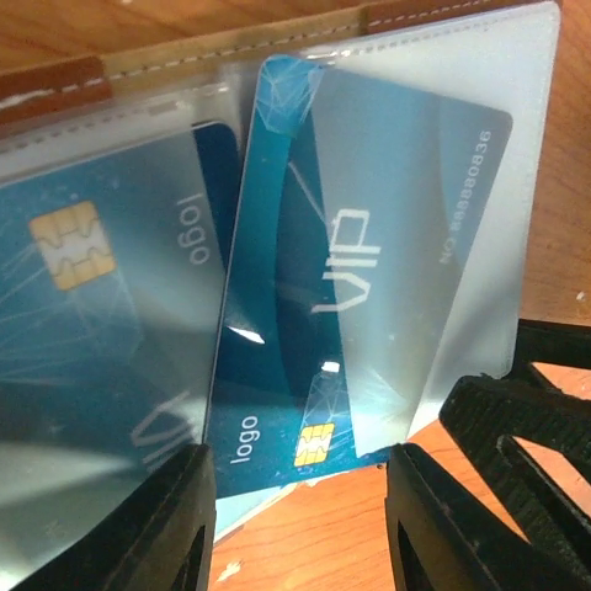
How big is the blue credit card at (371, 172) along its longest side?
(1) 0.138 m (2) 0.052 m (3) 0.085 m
(3) 0.085 m
